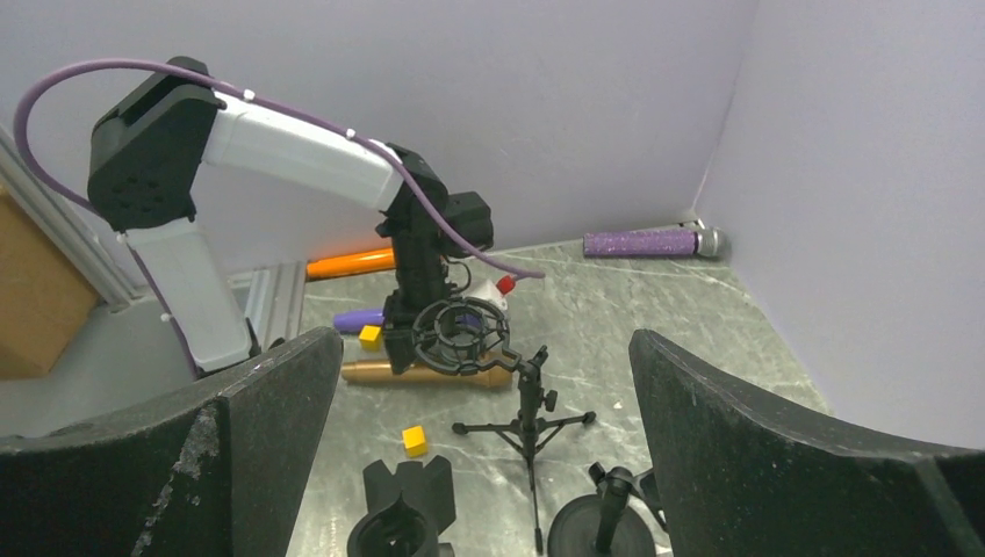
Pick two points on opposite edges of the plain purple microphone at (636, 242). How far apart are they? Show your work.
Physical size ≈ 22.8 cm
Endpoints: (584, 242), (723, 242)
Size in the image = 723 − 584 = 139 px
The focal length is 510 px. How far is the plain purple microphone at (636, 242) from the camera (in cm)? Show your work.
Distance from the camera = focal length × physical size / size in the image = 510 × 22.8 / 139 = 83.7 cm
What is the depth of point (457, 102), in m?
0.725
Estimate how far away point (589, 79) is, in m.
0.737
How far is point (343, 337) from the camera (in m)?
0.762
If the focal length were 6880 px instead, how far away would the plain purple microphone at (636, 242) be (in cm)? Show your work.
Distance from the camera = focal length × physical size / size in the image = 6880 × 22.8 / 139 = 1128.5 cm
